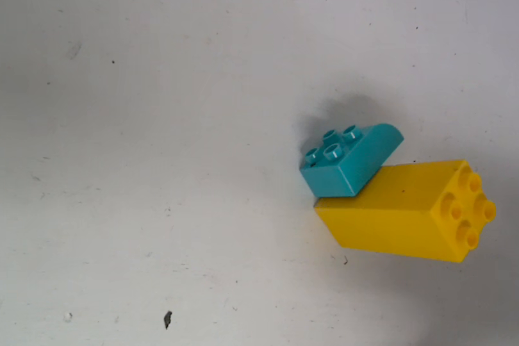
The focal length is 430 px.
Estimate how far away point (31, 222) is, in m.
0.189
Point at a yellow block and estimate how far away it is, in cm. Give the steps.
Pixel: (423, 211)
Edge pixels: (401, 165), (409, 255)
Apparent size = sqrt((409 - 401)^2 + (255 - 165)^2) = 90 px
Actual size: about 4.3 cm
Distance = focal length * actual size / apparent size = 430 * 4.3 / 90 = 20.5 cm
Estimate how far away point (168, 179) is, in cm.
21.6
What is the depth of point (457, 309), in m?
0.320
